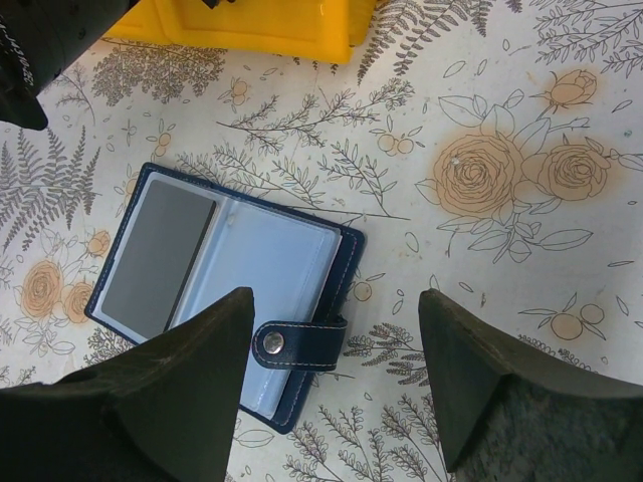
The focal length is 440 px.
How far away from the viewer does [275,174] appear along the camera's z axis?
247 millimetres

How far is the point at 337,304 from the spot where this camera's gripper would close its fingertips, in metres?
0.063

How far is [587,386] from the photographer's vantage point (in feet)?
0.211

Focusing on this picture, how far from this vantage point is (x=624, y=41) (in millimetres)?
188

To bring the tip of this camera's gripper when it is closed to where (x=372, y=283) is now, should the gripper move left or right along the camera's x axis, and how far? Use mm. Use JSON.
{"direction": "right", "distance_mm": 20}

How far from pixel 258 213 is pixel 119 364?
0.504ft

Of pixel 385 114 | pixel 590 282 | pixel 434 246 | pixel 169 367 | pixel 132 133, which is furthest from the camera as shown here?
pixel 132 133

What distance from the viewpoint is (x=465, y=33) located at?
21.9cm

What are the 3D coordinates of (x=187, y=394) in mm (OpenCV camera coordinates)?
(-26, 30, 85)

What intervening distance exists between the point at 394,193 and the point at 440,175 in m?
0.024

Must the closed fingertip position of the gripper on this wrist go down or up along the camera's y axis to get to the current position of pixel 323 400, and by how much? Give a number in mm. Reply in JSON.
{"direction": "down", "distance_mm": 56}

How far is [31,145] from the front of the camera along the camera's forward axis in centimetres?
34.3

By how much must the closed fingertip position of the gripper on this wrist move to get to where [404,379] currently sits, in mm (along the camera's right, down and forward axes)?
(33, 43, 46)

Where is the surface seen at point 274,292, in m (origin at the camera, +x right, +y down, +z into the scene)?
(-0.023, 0.026, 0.219)

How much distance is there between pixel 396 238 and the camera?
0.691 ft

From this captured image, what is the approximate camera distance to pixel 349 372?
205 mm

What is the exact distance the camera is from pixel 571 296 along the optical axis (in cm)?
17.5

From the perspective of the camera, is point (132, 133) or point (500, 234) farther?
point (132, 133)

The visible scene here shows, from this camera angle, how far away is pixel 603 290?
171 mm

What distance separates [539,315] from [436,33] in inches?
5.96

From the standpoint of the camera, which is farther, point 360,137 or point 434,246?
point 360,137

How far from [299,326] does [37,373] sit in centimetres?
20.4

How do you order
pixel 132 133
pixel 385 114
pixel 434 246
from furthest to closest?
pixel 132 133, pixel 385 114, pixel 434 246

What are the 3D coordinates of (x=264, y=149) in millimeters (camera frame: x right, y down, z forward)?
(-33, -53, 254)

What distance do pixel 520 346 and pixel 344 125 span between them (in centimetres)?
17.1

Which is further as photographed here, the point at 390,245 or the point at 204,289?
the point at 204,289
